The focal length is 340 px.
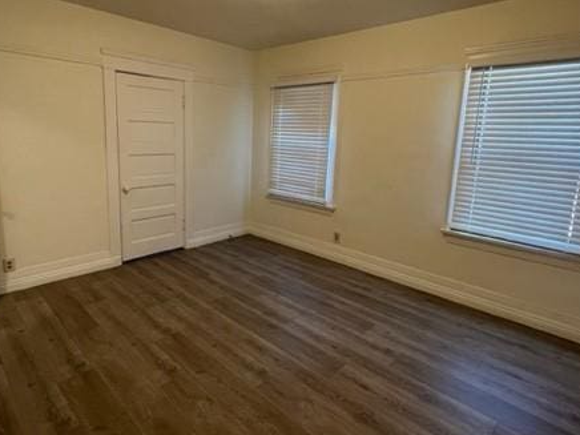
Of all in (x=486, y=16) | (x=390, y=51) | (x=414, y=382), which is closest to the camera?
(x=414, y=382)

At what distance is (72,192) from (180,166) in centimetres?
122

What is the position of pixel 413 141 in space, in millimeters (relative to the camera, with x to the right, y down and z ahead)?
(1173, -756, 3331)

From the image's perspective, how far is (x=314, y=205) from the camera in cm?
419

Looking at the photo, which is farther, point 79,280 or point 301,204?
point 301,204

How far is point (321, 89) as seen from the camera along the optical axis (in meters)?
3.90

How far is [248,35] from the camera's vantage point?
12.2ft

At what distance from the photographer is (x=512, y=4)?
266 cm

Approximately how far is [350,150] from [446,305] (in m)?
1.76

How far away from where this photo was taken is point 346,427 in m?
1.83

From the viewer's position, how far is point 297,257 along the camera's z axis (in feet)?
13.7

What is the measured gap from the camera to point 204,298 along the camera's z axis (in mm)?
2982

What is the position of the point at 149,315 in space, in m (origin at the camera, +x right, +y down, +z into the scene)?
(-1.13, 0.77, 2.65)

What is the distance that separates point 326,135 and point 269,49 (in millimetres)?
1480

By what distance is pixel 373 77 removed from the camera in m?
3.46

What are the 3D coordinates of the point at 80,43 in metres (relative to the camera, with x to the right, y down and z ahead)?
(-1.95, -1.62, 2.82)

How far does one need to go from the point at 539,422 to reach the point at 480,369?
41 cm

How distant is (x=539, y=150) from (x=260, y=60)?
3.32 meters

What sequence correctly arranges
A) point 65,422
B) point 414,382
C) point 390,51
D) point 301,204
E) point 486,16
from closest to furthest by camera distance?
point 65,422 → point 414,382 → point 486,16 → point 390,51 → point 301,204

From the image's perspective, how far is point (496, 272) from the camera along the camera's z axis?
3058mm

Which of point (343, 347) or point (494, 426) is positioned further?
point (343, 347)

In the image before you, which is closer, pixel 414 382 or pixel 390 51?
pixel 414 382

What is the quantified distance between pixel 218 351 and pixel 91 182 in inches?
84.0
